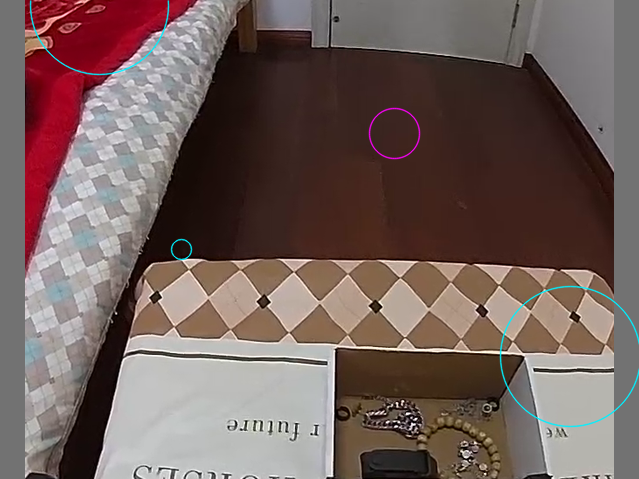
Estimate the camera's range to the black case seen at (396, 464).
About 38.5 cm.
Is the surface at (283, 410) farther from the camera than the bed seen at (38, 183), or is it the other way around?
The bed seen at (38, 183).
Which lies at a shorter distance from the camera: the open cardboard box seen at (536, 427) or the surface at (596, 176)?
The open cardboard box seen at (536, 427).
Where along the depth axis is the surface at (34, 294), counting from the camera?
About 54.0 cm.
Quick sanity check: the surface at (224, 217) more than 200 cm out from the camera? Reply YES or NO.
NO.
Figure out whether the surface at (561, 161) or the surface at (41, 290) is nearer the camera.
The surface at (41, 290).
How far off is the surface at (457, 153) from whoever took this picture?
About 165.0 cm.
